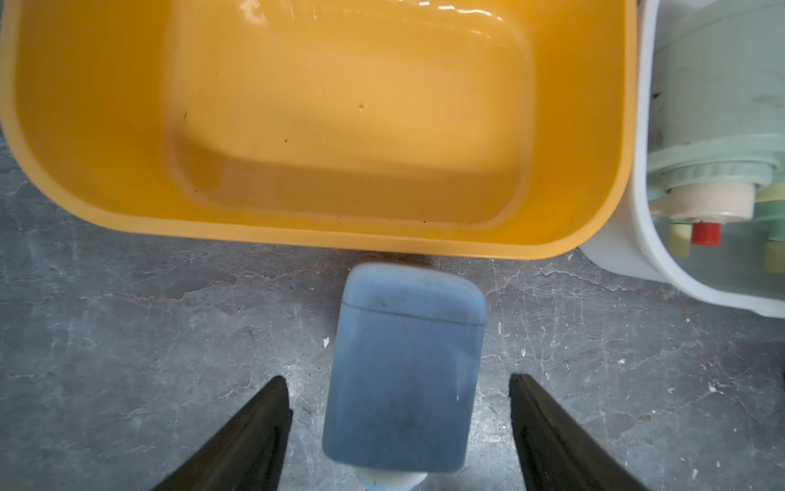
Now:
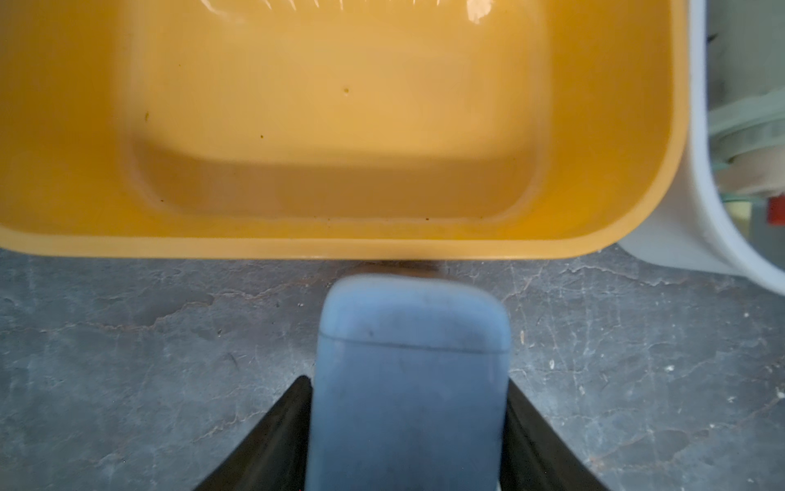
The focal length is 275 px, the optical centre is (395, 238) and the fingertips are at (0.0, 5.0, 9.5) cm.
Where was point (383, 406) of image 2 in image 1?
[388, 359]
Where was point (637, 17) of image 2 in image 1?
[601, 71]
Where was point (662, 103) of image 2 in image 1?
[615, 142]
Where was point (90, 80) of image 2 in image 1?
[142, 83]
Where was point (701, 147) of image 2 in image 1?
[641, 178]
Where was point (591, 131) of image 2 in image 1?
[564, 158]
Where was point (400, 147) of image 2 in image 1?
[406, 158]
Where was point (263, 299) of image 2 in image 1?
[279, 282]
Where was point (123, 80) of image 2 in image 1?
[167, 83]
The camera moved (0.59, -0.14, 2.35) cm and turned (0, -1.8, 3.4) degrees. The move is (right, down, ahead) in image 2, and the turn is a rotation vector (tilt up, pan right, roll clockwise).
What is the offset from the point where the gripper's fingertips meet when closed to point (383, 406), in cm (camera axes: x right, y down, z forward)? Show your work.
Same point in image 1: (388, 359)
Lens distortion: small
Corrected for the turn = (388, 359) rotated by (0, 1.8, -3.4) degrees = (404, 359)
Parallax in y = 359 − 406 = -47 px
Pixels from centre = 359 − 238 = 121 px
Depth = (focal length × move down − pixels from centre × move ahead) / parallax = (275 × (-0.14) − 121 × 2.35) / (-47) = (-38.5 − 284.35) / (-47) = -322.85 / (-47) = 6.9 cm
Right of the camera ≈ -0.3 cm
Down from the camera ≈ 3.9 cm
Offset = (right, down, depth) − fingertips = (-0.3, 3.9, 6.9) − (0.0, 5.0, 9.5) = (-0.3, -1.1, -2.6) cm
Between the fingers? no
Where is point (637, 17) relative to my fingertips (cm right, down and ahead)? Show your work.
Same point in image 1: (601, 71)
Lens distortion: small
Corrected for the turn = (601, 71) rotated by (0, 1.8, -3.4) degrees = (604, 55)
Parallax in y = 55 − 17 = 38 px
Pixels from centre = 55 − 238 = -183 px
Depth = (focal length × move down − pixels from centre × move ahead) / parallax = (275 × (-0.14) − (-183) × 2.35) / 38 = (-38.5 − (-430.05)) / 38 = 391.55 / 38 = 10.3 cm
Right of the camera ≈ 9.1 cm
Down from the camera ≈ -7.8 cm
Offset = (right, down, depth) − fingertips = (9.1, -7.8, 10.3) − (0.0, 5.0, 9.5) = (9.1, -12.8, 0.8) cm
Between the fingers? no
